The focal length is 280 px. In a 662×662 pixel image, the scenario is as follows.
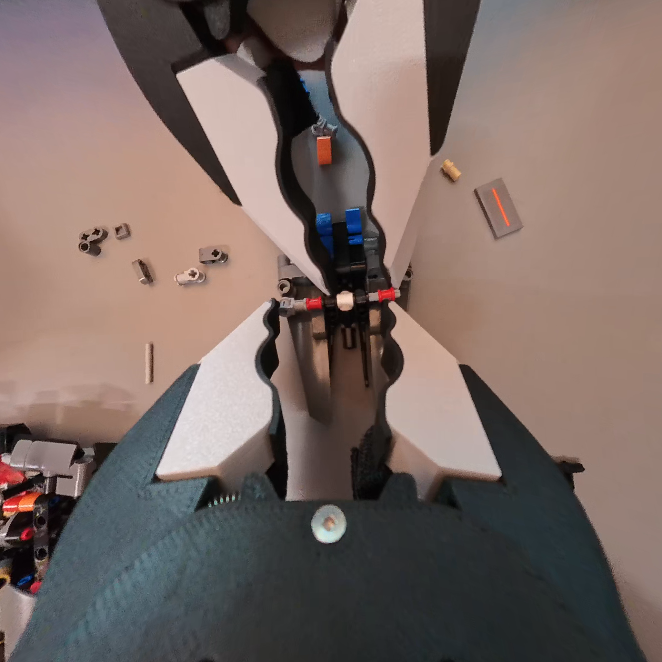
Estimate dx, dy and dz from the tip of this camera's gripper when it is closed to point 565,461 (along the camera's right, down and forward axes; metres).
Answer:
(0.130, 0.088, 0.002)

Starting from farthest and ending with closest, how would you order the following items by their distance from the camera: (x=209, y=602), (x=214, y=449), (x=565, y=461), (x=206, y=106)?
1. (x=565, y=461)
2. (x=206, y=106)
3. (x=214, y=449)
4. (x=209, y=602)

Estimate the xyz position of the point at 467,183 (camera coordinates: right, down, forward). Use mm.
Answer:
(82, -88, 166)

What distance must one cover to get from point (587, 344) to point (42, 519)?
313 millimetres

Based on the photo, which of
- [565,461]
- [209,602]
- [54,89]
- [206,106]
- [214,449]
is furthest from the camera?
[54,89]

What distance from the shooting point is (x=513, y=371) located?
0.528 ft

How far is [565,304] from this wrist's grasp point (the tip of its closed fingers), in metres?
0.136

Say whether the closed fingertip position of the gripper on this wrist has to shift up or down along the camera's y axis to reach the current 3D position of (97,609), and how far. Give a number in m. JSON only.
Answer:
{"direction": "down", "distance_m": 0.056}

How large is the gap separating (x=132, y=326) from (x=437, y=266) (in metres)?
0.190

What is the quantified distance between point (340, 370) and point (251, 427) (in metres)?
0.098

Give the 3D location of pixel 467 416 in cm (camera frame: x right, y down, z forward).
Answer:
(3.6, 2.3, 7.3)

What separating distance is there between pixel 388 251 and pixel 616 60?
0.198 meters

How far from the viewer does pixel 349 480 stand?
0.535 ft

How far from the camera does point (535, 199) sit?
0.536ft

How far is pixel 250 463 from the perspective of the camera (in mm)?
68

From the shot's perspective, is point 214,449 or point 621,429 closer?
point 214,449

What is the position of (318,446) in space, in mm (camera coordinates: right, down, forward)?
(-7, 68, 165)

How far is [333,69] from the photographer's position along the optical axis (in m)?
0.076

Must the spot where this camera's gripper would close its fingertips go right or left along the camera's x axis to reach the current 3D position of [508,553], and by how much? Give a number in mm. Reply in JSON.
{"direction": "right", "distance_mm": 29}

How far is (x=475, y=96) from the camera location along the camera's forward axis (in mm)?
167

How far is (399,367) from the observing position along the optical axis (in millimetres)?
94

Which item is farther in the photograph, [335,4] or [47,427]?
[47,427]

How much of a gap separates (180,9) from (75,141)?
169 millimetres

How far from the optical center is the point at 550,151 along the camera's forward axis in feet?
0.537

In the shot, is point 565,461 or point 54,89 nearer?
point 565,461

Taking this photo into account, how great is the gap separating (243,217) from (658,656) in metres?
0.340

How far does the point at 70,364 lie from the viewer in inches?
6.82
